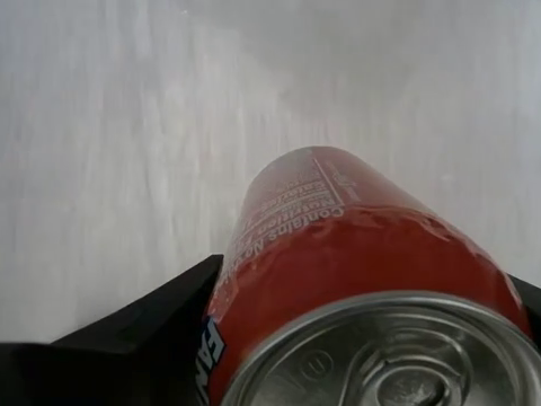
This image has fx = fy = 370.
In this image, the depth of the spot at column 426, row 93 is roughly 19.7 cm.
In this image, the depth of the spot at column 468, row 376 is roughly 6.3 cm.
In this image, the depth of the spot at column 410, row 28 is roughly 19.8 cm.
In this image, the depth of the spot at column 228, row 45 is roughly 20.1 cm.
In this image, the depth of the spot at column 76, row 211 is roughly 20.2 cm.
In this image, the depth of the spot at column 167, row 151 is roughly 20.1 cm.
